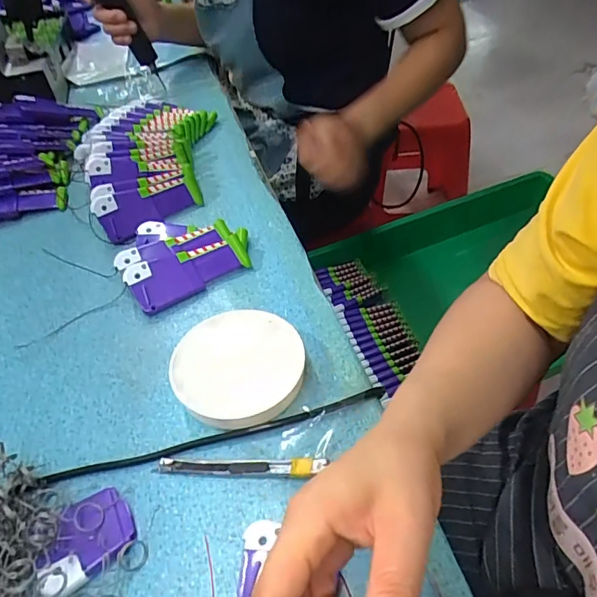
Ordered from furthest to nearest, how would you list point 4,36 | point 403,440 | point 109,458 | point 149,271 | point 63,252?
point 4,36
point 63,252
point 149,271
point 109,458
point 403,440

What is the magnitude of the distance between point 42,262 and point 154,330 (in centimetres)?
17.9

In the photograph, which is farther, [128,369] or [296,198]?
[296,198]

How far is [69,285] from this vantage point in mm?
498

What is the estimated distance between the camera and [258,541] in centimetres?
31.4

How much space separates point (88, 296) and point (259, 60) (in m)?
0.425

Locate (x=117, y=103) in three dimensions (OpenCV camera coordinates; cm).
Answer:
(-30.4, -32.7, 79.9)

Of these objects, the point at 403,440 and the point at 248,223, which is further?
the point at 248,223

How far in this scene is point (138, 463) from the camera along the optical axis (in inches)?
14.18

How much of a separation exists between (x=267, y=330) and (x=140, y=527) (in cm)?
17.6

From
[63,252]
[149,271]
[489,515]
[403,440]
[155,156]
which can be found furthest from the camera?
[155,156]

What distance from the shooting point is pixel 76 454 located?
372 millimetres

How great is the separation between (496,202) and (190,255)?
2.206 feet

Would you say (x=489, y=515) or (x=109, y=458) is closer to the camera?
(x=109, y=458)

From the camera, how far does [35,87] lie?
0.702 metres

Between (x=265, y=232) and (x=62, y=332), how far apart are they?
0.233m

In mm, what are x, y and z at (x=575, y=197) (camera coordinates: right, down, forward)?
(176, -64, 303)

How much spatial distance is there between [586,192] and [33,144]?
661mm

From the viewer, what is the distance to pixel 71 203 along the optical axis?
581 millimetres

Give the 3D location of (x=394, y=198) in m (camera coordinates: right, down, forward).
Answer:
(0.322, -0.337, 1.605)

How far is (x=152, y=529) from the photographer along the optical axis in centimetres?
32.9

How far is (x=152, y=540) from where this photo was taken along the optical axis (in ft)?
1.063

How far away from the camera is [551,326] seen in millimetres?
346
